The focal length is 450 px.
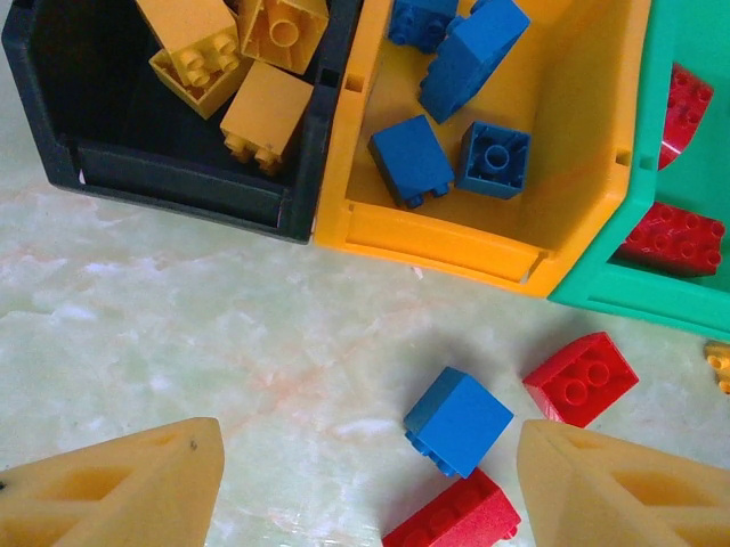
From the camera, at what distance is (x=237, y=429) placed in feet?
0.750

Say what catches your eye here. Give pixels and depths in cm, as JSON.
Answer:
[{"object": "black bin", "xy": [172, 184], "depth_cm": 19.9}, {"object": "green bin", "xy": [639, 291], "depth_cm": 21.7}, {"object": "loose blue lego", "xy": [459, 421], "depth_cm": 21.1}, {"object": "orange-yellow bin", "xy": [570, 218], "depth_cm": 19.9}]

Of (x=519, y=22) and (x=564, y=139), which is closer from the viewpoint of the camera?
(x=519, y=22)

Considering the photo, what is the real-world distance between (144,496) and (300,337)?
17.3 cm

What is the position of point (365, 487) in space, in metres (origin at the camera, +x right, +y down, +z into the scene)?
(0.000, 0.112, 0.234)

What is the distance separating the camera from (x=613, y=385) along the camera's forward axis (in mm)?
234

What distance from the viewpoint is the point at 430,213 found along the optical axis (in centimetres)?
24.8

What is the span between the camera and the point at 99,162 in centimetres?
19.4

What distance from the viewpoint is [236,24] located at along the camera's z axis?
0.210 metres

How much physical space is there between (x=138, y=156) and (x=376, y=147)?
0.367 feet

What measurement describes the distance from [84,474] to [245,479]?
17.4cm

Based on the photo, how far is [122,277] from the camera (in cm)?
22.9

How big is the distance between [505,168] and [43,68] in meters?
0.210

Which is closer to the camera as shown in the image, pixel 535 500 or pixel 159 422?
pixel 535 500

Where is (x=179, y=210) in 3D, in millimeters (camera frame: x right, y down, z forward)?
(-85, -29, 205)

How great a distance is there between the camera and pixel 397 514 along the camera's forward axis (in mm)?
234

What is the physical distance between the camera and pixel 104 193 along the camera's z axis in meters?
0.201
